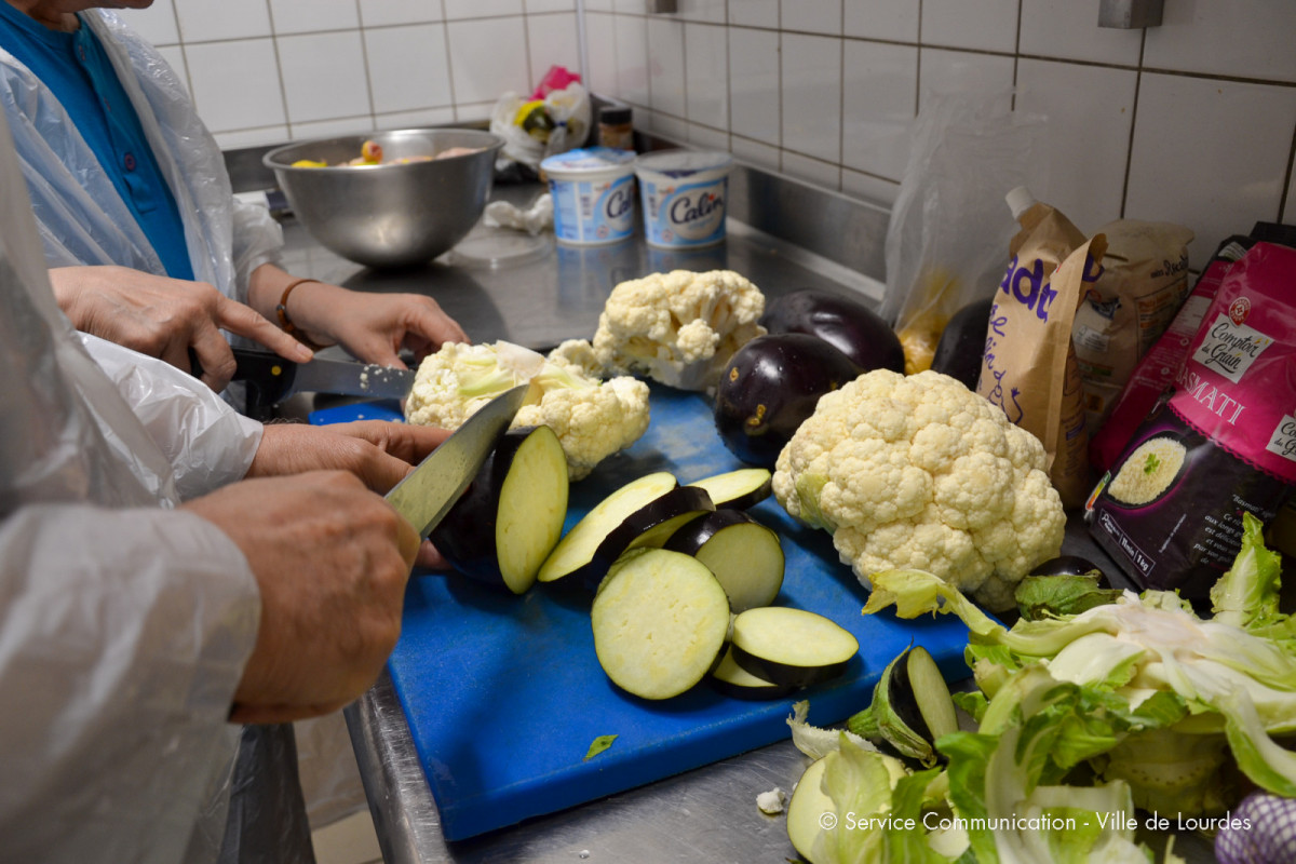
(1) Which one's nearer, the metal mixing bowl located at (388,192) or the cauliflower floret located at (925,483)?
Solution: The cauliflower floret is closest.
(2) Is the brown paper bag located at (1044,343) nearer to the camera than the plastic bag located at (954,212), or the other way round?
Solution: The brown paper bag is nearer the lens.
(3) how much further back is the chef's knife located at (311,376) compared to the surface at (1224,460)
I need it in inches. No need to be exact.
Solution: The chef's knife located at (311,376) sits 13 in further back.
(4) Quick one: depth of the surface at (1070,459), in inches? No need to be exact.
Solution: I'd say 37 in.
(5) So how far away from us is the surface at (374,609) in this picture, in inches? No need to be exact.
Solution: It's about 26 in away.
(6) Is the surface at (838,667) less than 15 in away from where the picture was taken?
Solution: No
